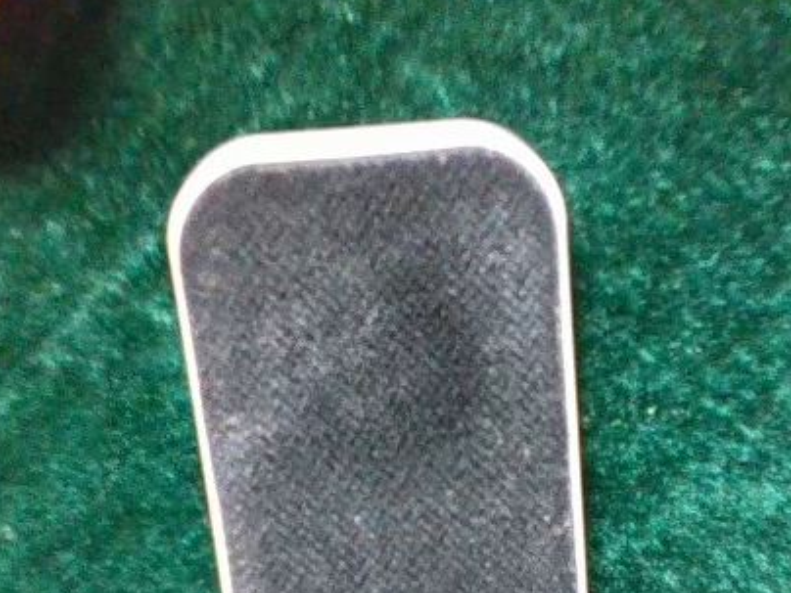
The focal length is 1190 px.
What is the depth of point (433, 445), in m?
0.172
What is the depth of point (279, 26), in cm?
18.5
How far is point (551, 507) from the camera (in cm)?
17.6
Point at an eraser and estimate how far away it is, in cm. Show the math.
Position in the image: (384, 482)
Opposite edges: (214, 537), (583, 509)
Size in the image = sqrt((583 - 214)^2 + (537 - 509)^2) = 370 px
Actual size: about 5.5 cm
Depth = focal length * actual size / size in the image = 1190 * 5.5 / 370 = 17.7 cm
